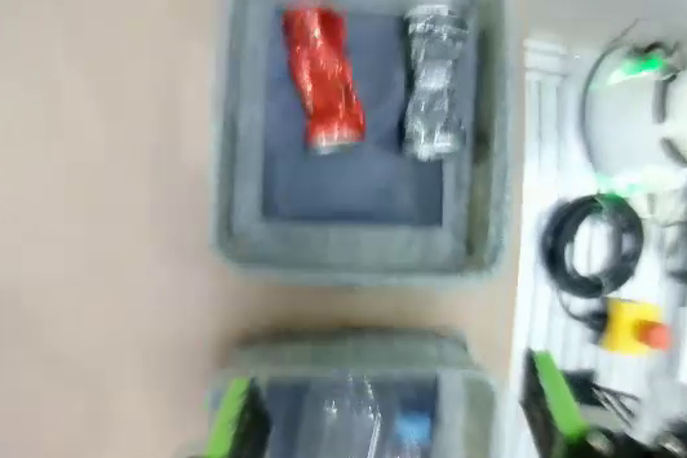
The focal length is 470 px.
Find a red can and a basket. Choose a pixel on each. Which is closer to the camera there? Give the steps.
Red can: pixel (322, 75), depth ≈ 34.9 cm
Basket: pixel (360, 252), depth ≈ 40.0 cm
Depths: 34.9 < 40.0
Closer to the camera: red can
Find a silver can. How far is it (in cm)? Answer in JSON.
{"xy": [433, 83], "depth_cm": 36.5}
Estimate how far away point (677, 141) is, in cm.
43.1
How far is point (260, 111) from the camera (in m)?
0.378
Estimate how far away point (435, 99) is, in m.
0.364
